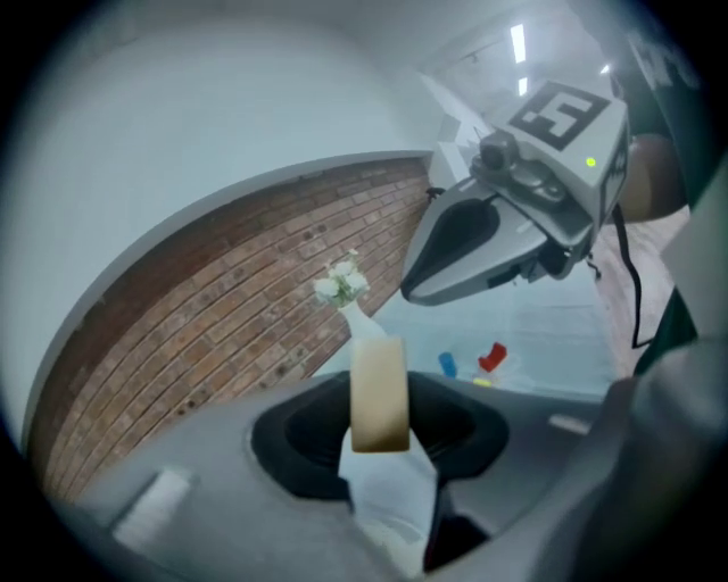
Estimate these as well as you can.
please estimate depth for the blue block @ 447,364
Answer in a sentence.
The range from the camera to the blue block @ 447,364 is 32.6 cm.
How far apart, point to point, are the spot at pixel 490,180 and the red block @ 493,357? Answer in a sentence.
The direct distance between the spot at pixel 490,180 and the red block @ 493,357 works out to 36.5 cm.
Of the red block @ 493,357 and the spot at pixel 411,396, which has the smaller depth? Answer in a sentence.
In this photo, of the red block @ 493,357 and the spot at pixel 411,396, the one closer to the camera is the spot at pixel 411,396.
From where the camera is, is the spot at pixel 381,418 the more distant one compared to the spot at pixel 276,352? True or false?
False.
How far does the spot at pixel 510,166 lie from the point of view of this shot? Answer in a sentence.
From where the picture was taken, the spot at pixel 510,166 is about 8.1 cm away.
